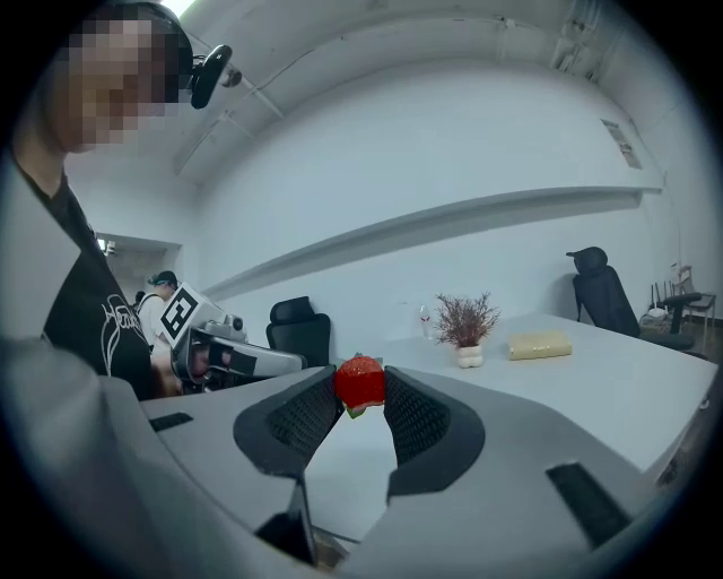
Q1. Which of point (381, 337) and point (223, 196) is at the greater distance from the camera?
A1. point (223, 196)

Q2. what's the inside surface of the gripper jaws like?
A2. it's black with a ridged, grid-like texture.

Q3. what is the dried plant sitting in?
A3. a small white vase

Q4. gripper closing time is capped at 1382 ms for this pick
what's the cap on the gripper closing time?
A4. the closing time is capped at 1382 ms.

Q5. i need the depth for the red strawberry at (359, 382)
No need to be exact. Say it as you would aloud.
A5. ten centimetres

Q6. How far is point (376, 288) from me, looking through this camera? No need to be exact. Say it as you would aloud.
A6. one hundred ten centimetres

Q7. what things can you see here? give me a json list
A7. ["strawberry", "gripper jaws", "table", "vase with dried plant", "yellowish package", "office chairs", "people", "black and white marker"]

